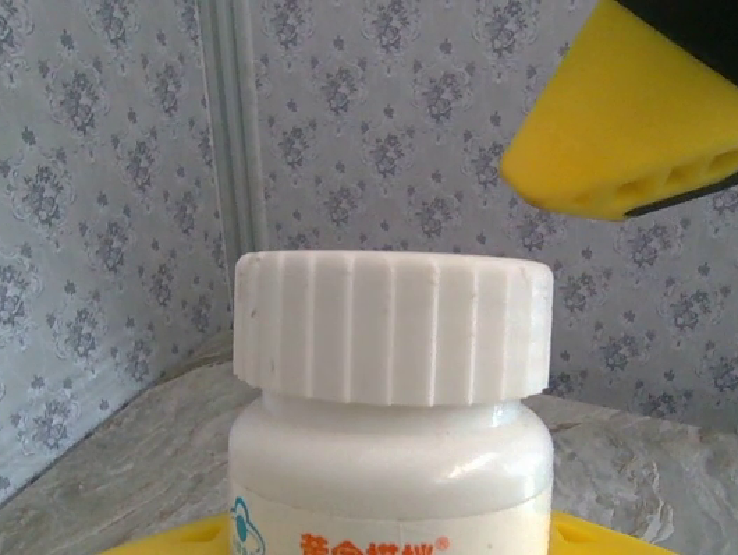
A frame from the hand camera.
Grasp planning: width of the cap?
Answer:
About 1.5 centimeters
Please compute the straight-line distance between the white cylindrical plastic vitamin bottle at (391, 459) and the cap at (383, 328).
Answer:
About 1.4 centimeters
